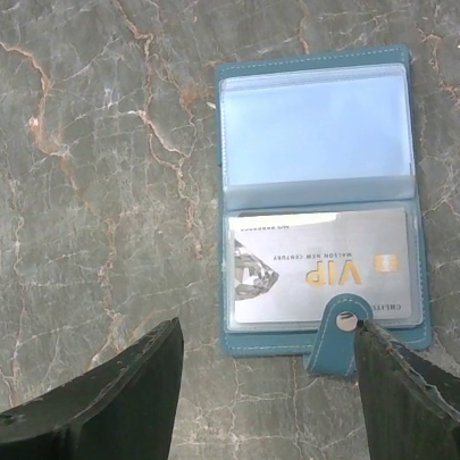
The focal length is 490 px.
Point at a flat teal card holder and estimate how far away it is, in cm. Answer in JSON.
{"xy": [316, 119], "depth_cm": 24.9}
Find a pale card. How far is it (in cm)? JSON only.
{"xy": [320, 268], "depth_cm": 24.1}
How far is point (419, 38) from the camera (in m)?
0.266
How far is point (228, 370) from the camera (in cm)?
25.0
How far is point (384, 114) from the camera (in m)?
0.245
